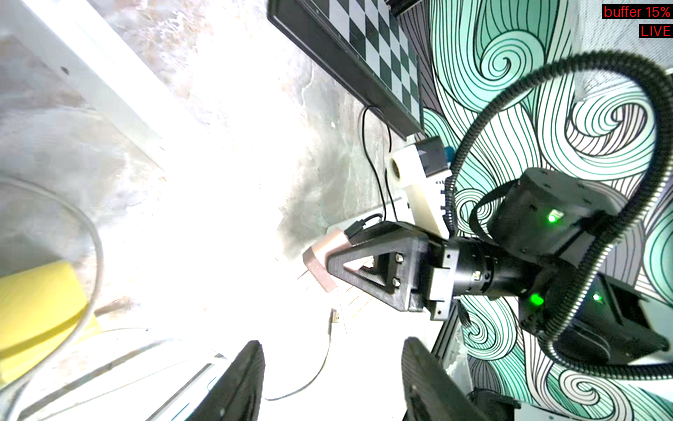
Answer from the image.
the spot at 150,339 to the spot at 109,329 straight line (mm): 24
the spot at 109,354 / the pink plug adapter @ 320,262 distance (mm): 146
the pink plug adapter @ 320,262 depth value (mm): 206
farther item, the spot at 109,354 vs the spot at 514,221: spot at 514,221
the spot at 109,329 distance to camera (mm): 144
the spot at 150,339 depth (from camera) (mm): 158
